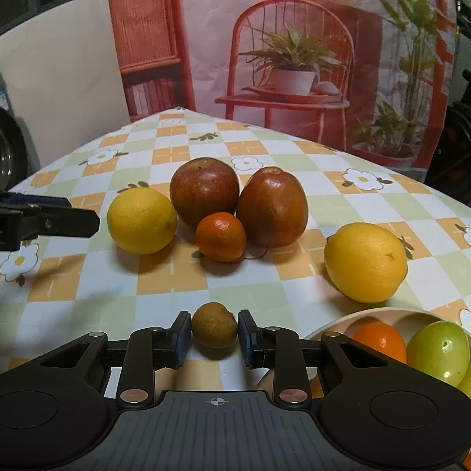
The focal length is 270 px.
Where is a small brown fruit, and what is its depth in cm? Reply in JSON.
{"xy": [214, 326], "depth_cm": 13.4}
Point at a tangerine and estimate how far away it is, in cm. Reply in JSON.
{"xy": [221, 237], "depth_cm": 19.8}
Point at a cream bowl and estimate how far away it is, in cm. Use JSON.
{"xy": [394, 314], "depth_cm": 14.1}
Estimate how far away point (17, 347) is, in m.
0.167
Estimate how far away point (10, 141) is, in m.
0.873
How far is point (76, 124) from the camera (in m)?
1.021
